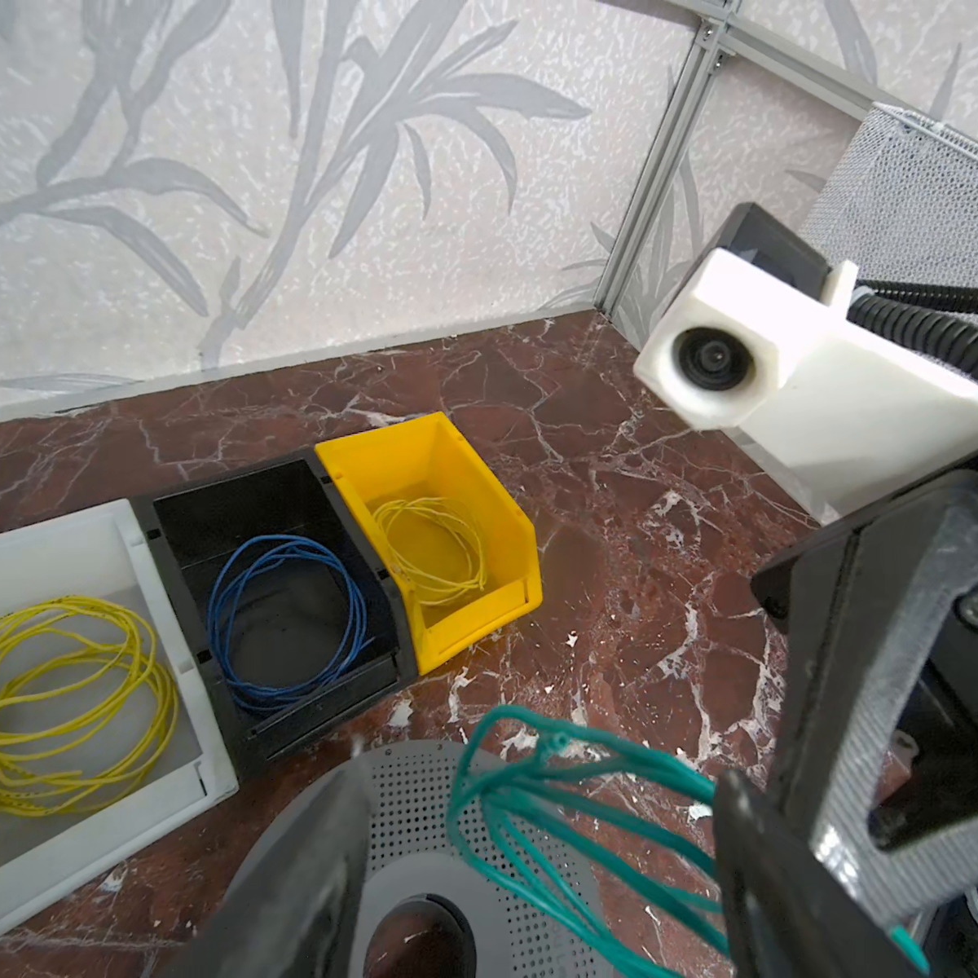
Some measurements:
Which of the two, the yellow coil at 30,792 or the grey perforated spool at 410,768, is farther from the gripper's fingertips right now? the yellow coil
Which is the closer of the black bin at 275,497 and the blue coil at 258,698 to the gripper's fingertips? the blue coil
